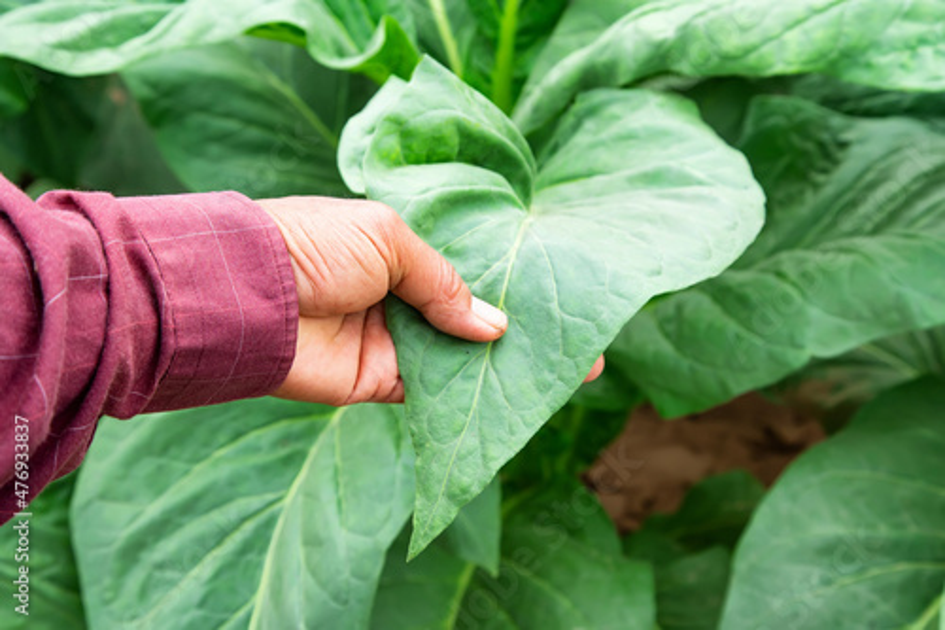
The shirt cuff at (218,297) to the large green leaf at (537,252), how far? (in centimeters) No need to be exact. Digits only. Answer: 15
The point at (809,140) to the point at (8,367), how far? (in centimeters) No need to be exact. Digits only. Answer: 54
The point at (932,52) to the point at (314,494), how far? (in centimeters) No need to be exact. Digits only. Answer: 44
how far away is the shirt cuff at (218,297) from the camera in this shot
(in centimeters) No need to be exact. Digits only. Answer: 60
What distance is the large green leaf at (537,252) from the camera at? (in centimeters) No need to be exact. Digits only. Answer: 62
